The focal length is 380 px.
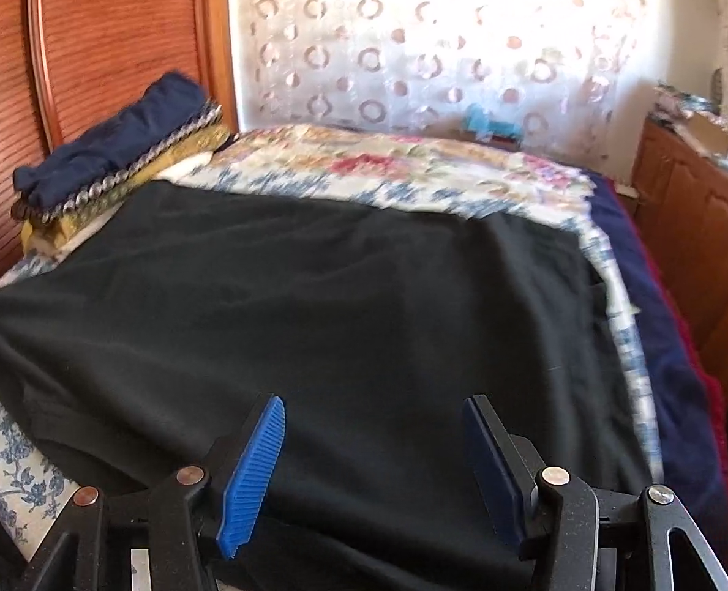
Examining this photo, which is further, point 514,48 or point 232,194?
point 514,48

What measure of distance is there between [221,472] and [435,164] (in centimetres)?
119.9

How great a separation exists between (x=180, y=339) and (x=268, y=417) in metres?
0.150

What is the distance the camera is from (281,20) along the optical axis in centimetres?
166.9

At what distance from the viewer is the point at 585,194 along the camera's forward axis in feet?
3.455

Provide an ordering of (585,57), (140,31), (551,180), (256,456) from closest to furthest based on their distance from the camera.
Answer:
(256,456), (140,31), (551,180), (585,57)

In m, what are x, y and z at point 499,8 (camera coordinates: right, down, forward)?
(0.647, -1.401, 1.387)

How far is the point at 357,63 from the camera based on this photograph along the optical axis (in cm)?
175.7

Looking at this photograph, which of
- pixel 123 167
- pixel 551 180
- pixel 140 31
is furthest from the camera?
pixel 551 180

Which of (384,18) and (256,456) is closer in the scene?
(256,456)

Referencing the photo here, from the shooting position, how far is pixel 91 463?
154mm

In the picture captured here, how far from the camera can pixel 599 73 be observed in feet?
4.582

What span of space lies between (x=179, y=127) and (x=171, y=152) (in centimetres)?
3.2

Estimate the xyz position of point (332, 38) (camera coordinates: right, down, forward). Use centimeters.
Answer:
(-17.2, -136.1, 169.6)

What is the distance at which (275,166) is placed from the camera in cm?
112.8

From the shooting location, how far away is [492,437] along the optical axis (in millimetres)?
88

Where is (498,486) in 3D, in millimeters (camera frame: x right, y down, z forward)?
(31, 43, 76)

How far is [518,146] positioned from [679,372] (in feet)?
4.648

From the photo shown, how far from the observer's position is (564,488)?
65 millimetres

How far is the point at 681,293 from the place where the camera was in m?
1.143

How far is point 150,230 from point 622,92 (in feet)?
6.884

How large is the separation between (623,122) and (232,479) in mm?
2198

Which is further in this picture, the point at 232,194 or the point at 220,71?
the point at 220,71
